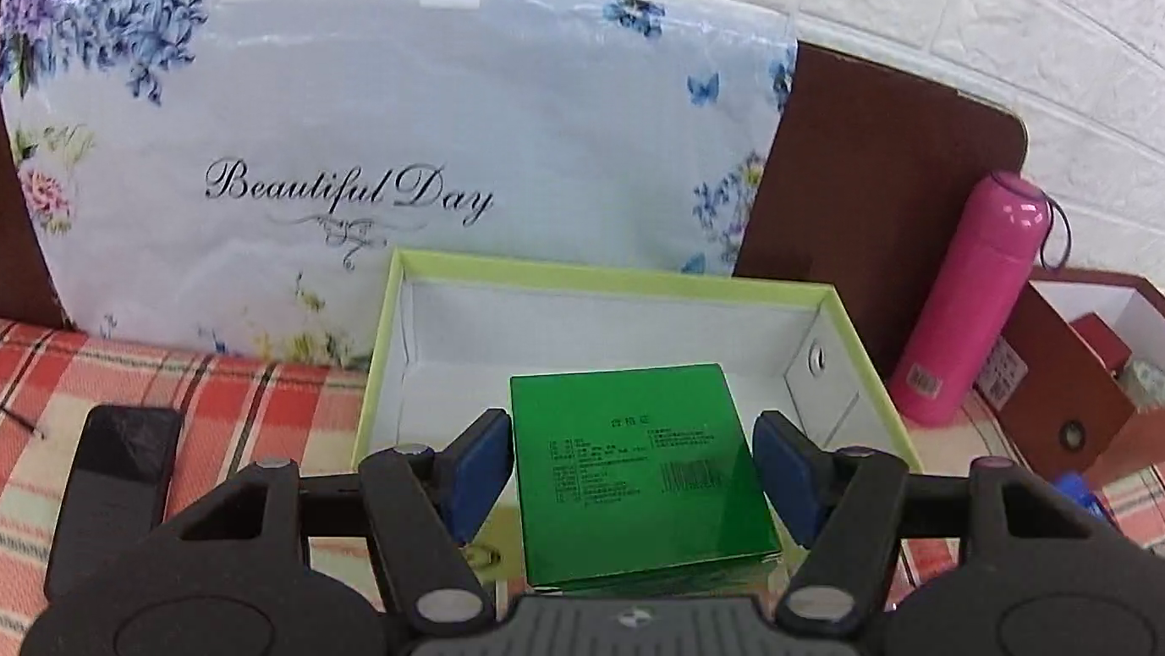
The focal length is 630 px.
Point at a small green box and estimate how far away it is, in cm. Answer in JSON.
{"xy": [634, 470], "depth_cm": 13.4}
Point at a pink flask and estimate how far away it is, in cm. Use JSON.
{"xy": [1006, 217], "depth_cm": 36.4}
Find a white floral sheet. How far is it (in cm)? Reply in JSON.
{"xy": [230, 140], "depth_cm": 28.9}
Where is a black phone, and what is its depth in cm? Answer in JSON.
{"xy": [118, 458], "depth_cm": 26.5}
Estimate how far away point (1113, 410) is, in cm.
34.9
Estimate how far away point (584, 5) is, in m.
0.29
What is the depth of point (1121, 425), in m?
0.34
